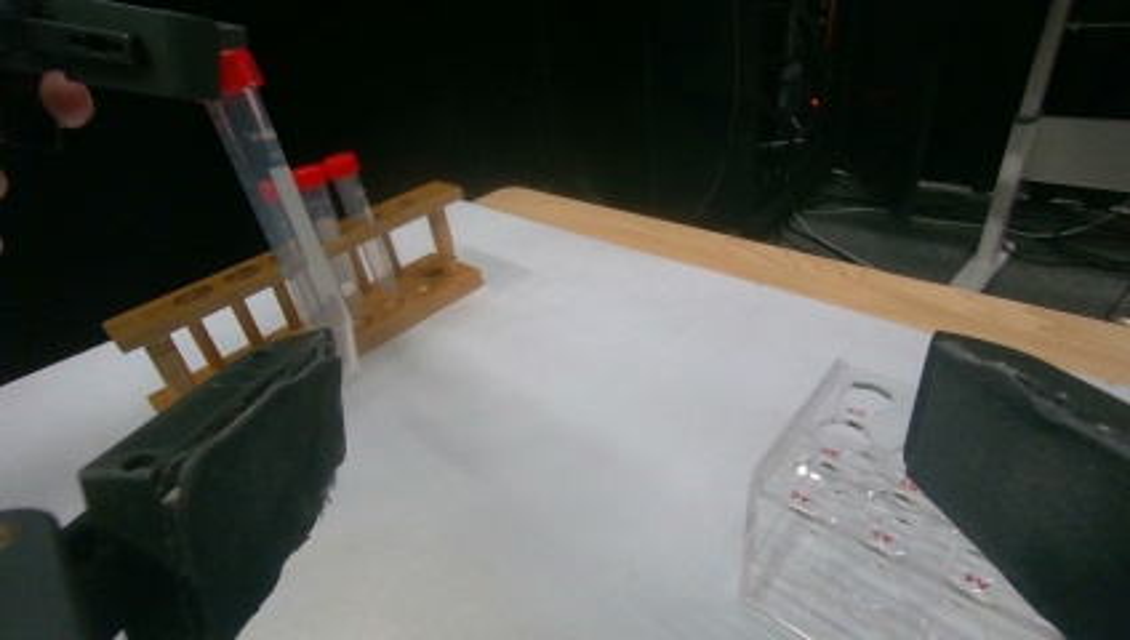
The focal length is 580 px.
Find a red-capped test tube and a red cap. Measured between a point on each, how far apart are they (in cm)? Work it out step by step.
Red-capped test tube: pixel (238, 113), depth ~ 18.4 cm
Red cap: pixel (241, 76), depth ~ 18.1 cm
Gap in the image plane ~ 1.1 cm
Depth gap = 18.4 - 18.1 = 0.3 cm
Straight-line distance = sqrt(gap in the image plane**2 + depth gap**2) = sqrt(1.1**2 + 0.3**2) = 1.1 cm
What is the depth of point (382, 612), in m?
0.249
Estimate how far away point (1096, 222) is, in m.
1.570
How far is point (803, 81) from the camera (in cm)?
189.5
